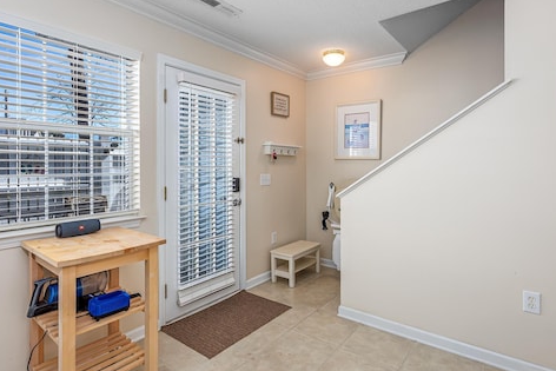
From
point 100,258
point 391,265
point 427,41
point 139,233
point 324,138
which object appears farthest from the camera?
point 324,138

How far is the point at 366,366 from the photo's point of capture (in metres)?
2.03

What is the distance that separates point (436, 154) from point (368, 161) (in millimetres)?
1545

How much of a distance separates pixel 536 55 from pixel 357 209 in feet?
5.01

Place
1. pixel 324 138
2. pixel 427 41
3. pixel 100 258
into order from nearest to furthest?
pixel 100 258 → pixel 427 41 → pixel 324 138

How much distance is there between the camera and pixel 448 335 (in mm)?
2183

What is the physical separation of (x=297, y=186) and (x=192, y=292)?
1.81 m

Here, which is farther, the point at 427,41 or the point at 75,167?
the point at 427,41

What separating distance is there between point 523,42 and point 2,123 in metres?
3.07

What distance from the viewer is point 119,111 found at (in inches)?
89.1

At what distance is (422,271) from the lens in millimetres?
2272

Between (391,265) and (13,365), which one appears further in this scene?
(391,265)

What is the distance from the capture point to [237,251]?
3238mm

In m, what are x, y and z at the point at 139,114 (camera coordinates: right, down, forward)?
(-1.02, -0.53, 2.34)

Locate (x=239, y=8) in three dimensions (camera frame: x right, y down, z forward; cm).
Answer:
(-30, -139, 243)

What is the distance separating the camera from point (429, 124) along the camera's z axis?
328 cm

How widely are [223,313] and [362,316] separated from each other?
3.85 ft

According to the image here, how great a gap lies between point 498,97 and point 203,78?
7.41 ft

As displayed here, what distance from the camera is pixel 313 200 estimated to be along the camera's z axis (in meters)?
4.13

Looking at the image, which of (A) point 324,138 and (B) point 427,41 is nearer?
(B) point 427,41

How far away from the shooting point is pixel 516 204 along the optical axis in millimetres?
1903

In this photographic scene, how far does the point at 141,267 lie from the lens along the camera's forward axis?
241cm

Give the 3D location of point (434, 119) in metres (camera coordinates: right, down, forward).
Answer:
(1.65, -0.70, 3.25)
